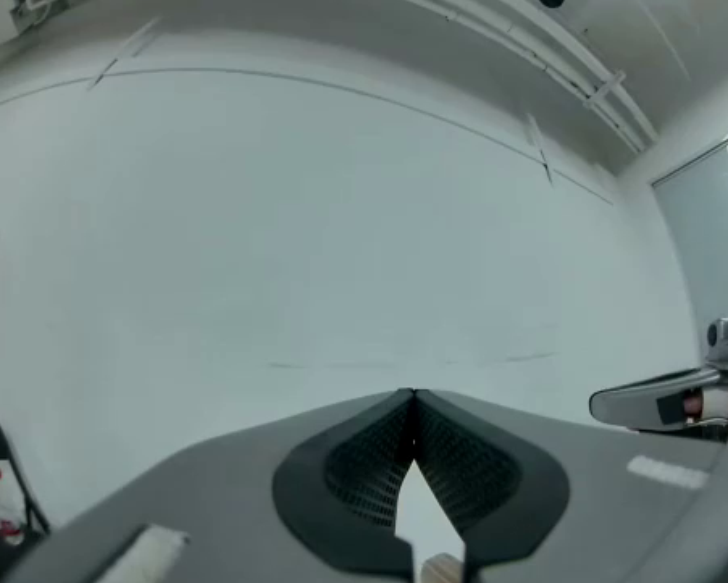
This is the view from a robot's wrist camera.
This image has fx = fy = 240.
Depth of the point at (535, 130) from the viewer?
Answer: Approximately 44.1 inches.
At what distance from the camera does the point at (457, 136) appear?
Answer: Approximately 35.9 inches.
distance from camera to the point at (530, 204)?
Answer: Approximately 36.3 inches.
how far away is the point at (517, 83) from the camera in this shot
Answer: Approximately 52.3 inches.
what depth is the point at (501, 126) at
Answer: Approximately 41.4 inches.
I want to know how far the point at (501, 126) is from the point at (535, 130).
Answer: Approximately 13.4 inches.
